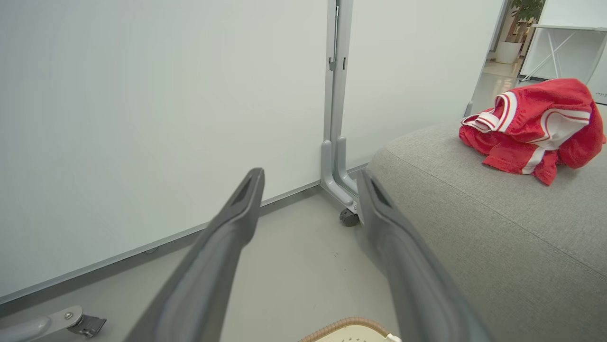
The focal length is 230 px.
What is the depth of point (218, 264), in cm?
6.3
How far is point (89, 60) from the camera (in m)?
0.399
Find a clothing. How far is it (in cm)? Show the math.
Pixel: (538, 132)
Endpoints: (511, 90), (556, 169)
Span in the image = √((556 − 511)² + (169 − 90)²) = 91 px
True span ≈ 15.4 cm
Distance = focal length × true span ÷ span in the image = 230 × 15.4 ÷ 91 = 38.9 cm
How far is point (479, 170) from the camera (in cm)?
42.6
